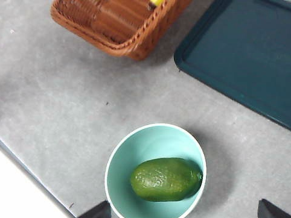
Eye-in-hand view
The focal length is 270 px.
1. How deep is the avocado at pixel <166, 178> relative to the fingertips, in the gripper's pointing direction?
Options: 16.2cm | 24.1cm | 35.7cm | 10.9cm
16.2cm
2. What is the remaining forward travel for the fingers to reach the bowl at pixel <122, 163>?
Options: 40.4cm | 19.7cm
19.7cm
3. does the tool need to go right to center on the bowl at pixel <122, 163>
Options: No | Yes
No
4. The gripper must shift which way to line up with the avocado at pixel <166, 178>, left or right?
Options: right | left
left
